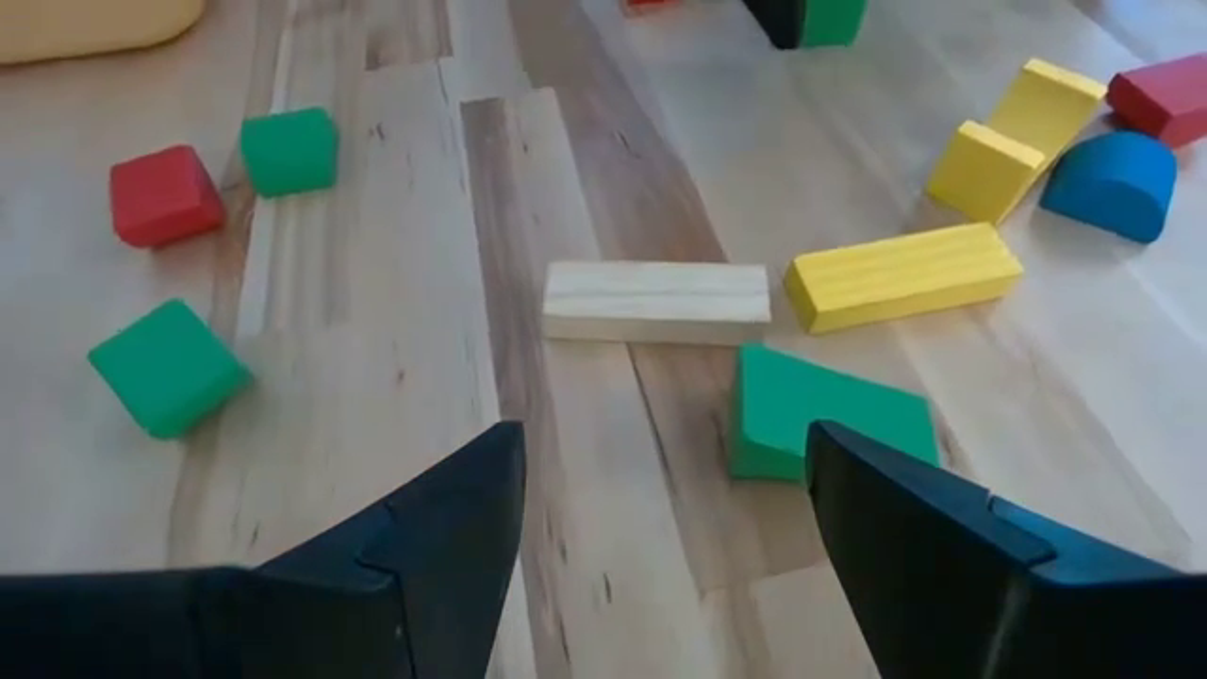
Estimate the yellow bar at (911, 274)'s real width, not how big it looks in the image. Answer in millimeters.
26 mm.
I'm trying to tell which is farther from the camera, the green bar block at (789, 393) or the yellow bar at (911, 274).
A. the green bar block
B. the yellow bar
B
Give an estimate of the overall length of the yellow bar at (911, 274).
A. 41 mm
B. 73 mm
B
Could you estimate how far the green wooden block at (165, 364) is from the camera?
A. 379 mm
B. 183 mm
B
